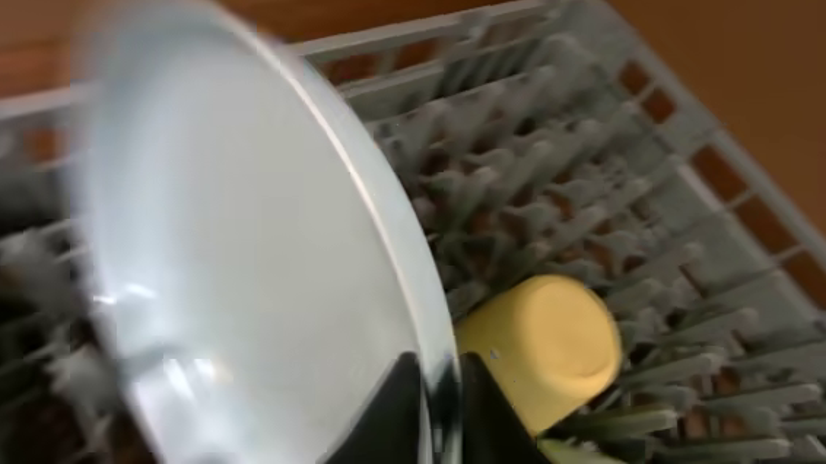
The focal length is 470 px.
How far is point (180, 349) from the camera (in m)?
0.176
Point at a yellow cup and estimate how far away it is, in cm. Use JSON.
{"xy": [542, 333], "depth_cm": 20.7}
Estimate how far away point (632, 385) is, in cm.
32.2
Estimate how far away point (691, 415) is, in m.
0.342
